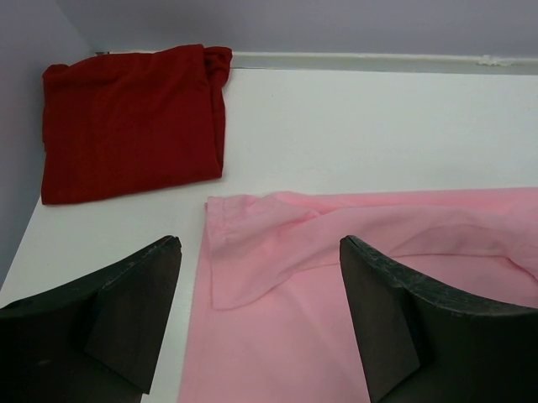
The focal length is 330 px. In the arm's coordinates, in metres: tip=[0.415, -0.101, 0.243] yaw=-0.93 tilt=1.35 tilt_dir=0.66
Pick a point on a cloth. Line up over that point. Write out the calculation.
Cloth: pixel (133, 121)
Spot straight below the gripper: (284, 314)
Gap right in the image ≈ -0.195 m
Gap up in the image ≈ 0.245 m
Image right, in the arm's axes = (cos(yaw), sin(yaw)) = (cos(-0.93), sin(-0.93)) = (0.598, -0.802)
Image up, in the arm's axes = (-sin(yaw), cos(yaw)) = (0.802, 0.598)
Move = gap right × image right + gap up × image up = -0.195 × (0.598, -0.802) + 0.245 × (0.802, 0.598) = (0.080, 0.303) m
Goal = tip + move = (0.415, -0.101) + (0.080, 0.303) = (0.495, 0.202) m
Length of the move = √(0.080² + 0.303²) = 0.313 m
Already lined up (within 0.02 m)? 0.313 ≥ 0.02, so no
